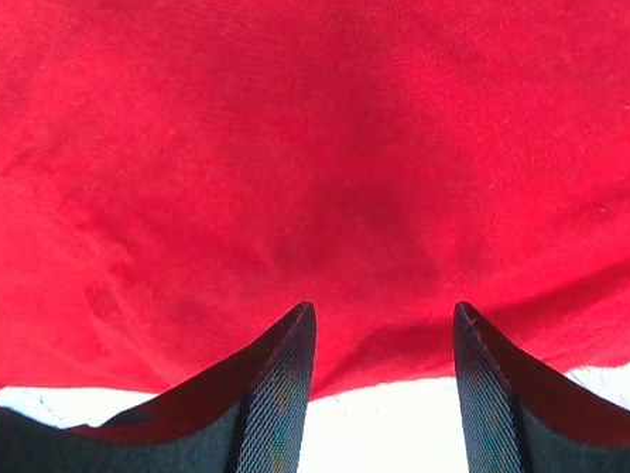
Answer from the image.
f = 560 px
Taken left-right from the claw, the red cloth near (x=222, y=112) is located 1.5 in left.
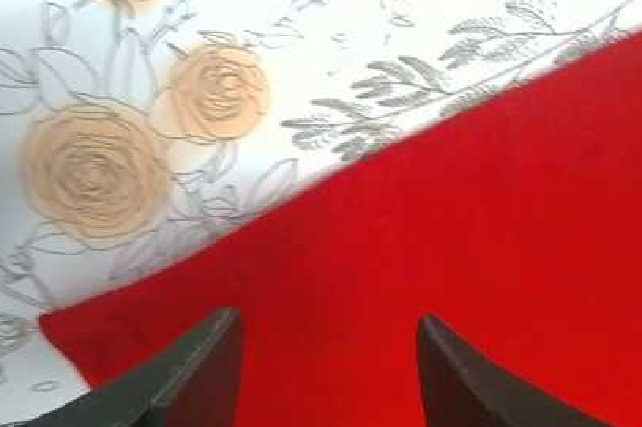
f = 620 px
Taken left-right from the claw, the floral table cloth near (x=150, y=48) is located 1.8 in left.
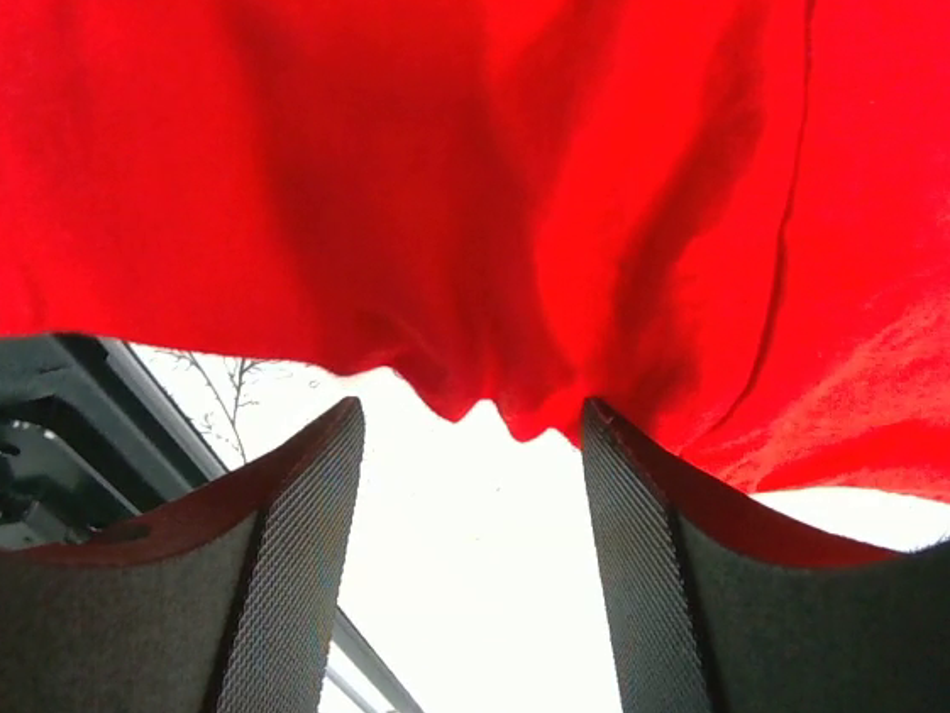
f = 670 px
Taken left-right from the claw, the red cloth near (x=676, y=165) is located 1.4 in right.
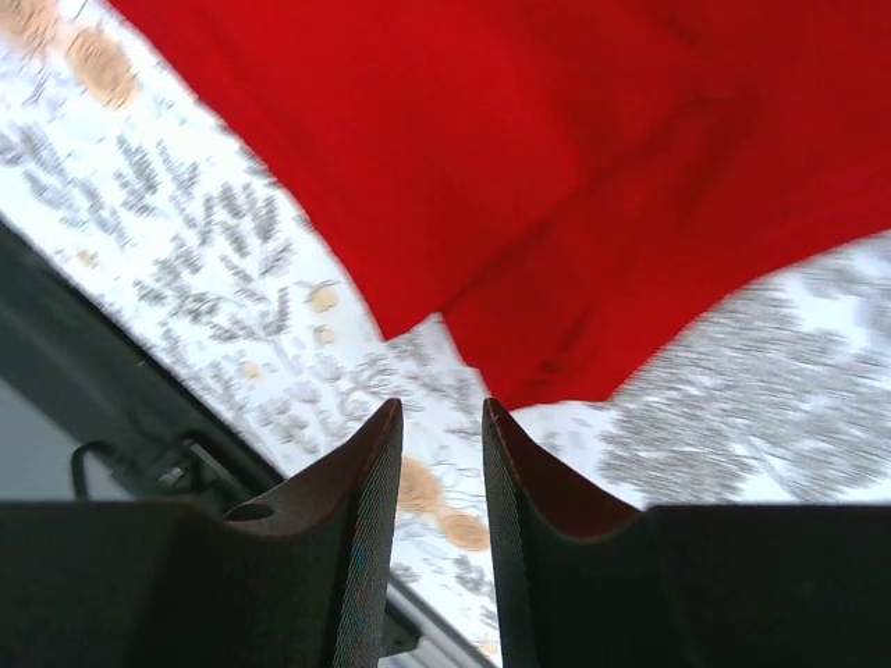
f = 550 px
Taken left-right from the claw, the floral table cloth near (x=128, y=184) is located 5.3 in left.
